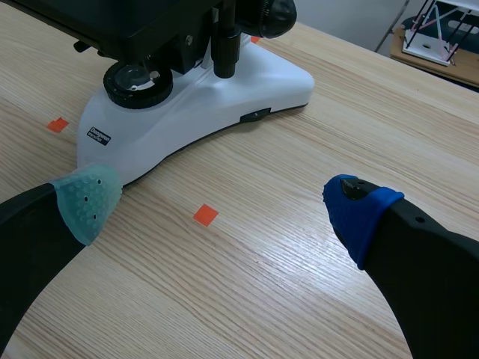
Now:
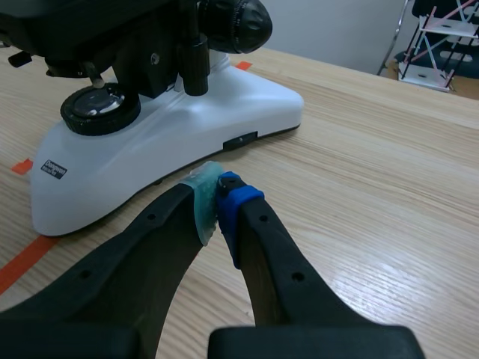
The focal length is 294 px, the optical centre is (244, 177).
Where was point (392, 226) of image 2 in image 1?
hidden
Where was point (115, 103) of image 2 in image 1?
[152, 79]
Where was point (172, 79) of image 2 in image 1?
[200, 56]
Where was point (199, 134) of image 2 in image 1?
[221, 109]
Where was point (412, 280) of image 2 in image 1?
hidden
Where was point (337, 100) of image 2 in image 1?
[343, 79]
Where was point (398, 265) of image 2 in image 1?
hidden
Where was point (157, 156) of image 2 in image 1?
[185, 128]
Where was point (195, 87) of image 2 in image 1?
[224, 71]
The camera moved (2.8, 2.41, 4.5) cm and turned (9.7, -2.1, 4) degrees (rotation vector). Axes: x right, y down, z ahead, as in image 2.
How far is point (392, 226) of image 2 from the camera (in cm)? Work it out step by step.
In image 1: hidden, so can't triangulate
Depth by eye ≈ 27.2 cm
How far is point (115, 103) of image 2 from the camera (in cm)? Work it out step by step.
In image 1: (152, 79)
Lens distortion: small
Without the rotation = (152, 79) rotated by (-9.7, 2.1, -4) degrees = (162, 138)
Shift in x = 162 - 115 = 47 px
Pixels from centre = 162 - 244 = -82 px
Depth = (focal length * move right - pixels from centre * move ahead) / shift = (294 * 2.8 - (-82) * 4.5) / 47 = (823.2 - (-369)) / 47 = 1192.2 / 47 = 25.4 cm
